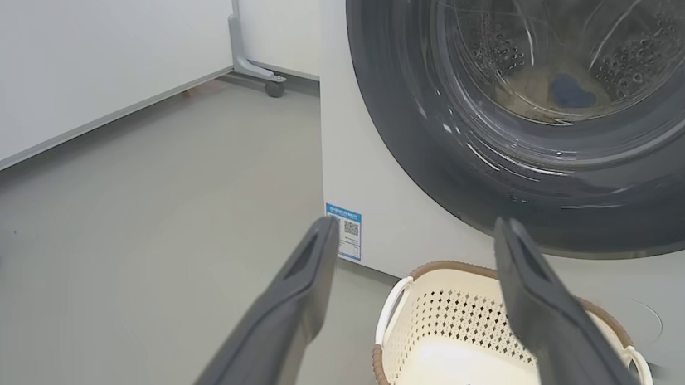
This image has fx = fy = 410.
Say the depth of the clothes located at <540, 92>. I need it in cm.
46.4 cm

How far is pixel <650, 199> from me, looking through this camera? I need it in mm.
381 mm

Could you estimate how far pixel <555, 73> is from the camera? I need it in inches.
17.5 in

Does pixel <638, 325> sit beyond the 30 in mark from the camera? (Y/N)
N

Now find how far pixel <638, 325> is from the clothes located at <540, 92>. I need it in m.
0.366 m

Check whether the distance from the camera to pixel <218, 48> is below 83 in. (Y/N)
Y

